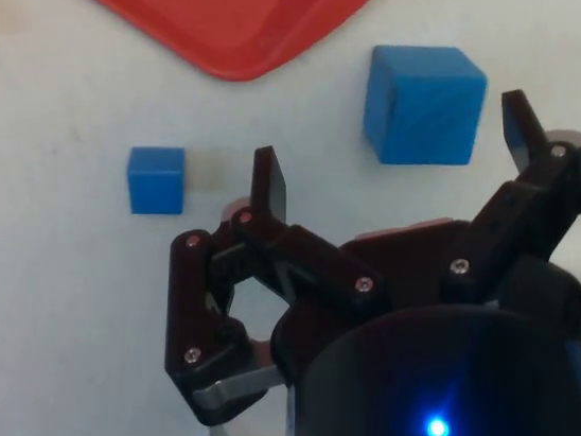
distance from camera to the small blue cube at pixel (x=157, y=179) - 35 centimeters
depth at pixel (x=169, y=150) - 37 centimeters
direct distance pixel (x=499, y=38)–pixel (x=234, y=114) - 15 centimeters
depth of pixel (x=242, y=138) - 38 centimeters
